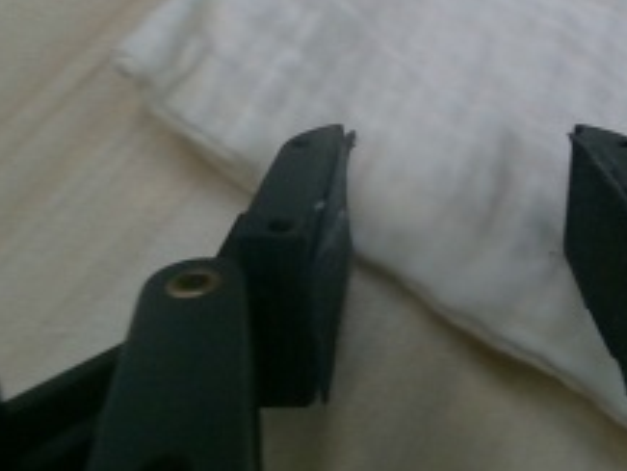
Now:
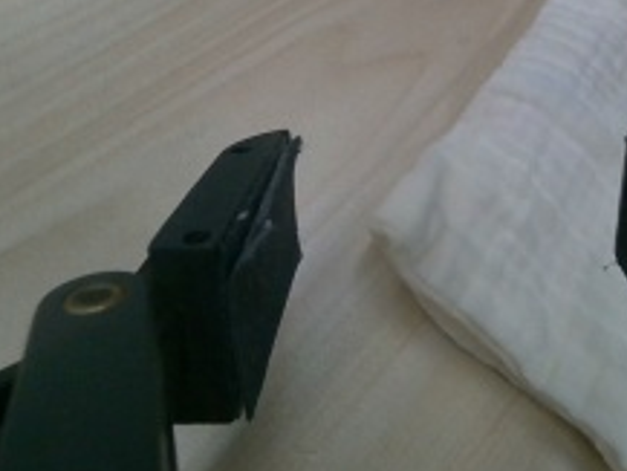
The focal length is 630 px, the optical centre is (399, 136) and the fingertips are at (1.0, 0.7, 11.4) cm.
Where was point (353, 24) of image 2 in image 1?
out of view
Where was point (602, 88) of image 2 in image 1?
out of view
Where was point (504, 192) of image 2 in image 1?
[286, 6]
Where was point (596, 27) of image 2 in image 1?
out of view
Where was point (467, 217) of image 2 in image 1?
[239, 39]
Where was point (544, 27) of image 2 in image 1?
out of view
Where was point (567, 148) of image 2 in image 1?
out of view
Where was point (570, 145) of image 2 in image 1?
out of view
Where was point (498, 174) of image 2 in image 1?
out of view
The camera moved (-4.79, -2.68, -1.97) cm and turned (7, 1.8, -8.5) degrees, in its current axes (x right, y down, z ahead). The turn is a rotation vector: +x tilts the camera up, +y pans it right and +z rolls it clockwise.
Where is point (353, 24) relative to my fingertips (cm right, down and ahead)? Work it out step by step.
Same point in image 1: out of view, so can't triangulate
Depth by eye ~ 17.9 cm
Right of the camera = (x - centre x) * depth / focal length = (353 - 399) * 17.9 / 630 = -1.3 cm
Down from the camera = (y - centre y) * depth / focal length = (24 - 136) * 17.9 / 630 = -3.2 cm
From the fingertips = (right, down, depth) - fingertips = (-1.3, -3.2, 17.9) - (1.0, 0.7, 11.4) = (-2.3, -3.9, 6.5) cm
Between the fingers? no
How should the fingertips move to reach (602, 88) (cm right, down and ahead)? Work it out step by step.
Same point in image 1: out of view, so can't triangulate
Depth by eye ~ 17.2 cm
Right of the camera = (x - centre x) * depth / focal length = (602 - 399) * 17.2 / 630 = 5.5 cm
Down from the camera = (y - centre y) * depth / focal length = (88 - 136) * 17.2 / 630 = -1.3 cm
From the fingertips = (right, down, depth) - fingertips = (5.5, -1.3, 17.2) - (1.0, 0.7, 11.4) = (4.5, -2.0, 5.8) cm
Between the fingers? no
